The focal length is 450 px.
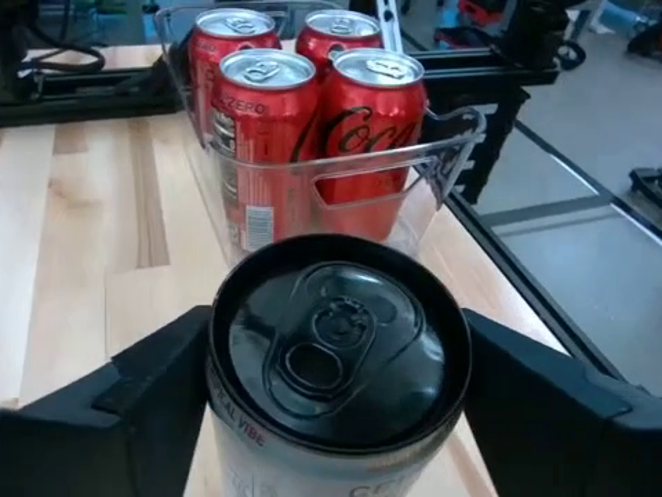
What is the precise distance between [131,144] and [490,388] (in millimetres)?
401

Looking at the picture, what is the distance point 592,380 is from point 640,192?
2281 millimetres

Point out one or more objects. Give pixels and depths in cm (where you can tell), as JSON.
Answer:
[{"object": "silver can", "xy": [328, 362], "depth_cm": 9.2}, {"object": "clear bin", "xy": [442, 145]}]

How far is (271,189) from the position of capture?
0.833 ft

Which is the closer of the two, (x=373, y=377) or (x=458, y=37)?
(x=373, y=377)

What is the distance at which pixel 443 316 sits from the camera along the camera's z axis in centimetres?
10.2

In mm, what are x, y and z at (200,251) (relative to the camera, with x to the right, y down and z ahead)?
(-94, 3, 315)

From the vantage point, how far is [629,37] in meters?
3.399

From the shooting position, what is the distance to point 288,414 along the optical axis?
8.4 centimetres

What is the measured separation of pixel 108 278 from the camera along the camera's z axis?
288 millimetres

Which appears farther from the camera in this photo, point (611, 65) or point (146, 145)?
point (611, 65)

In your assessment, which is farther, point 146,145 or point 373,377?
point 146,145

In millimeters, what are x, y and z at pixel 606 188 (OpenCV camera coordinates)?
(1165, -255, 1997)

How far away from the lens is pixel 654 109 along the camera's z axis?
2654 millimetres

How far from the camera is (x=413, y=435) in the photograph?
8.4 cm

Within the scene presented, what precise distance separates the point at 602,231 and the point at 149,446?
2010 millimetres

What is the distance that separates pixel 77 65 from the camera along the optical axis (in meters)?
0.449

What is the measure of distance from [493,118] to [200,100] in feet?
1.397
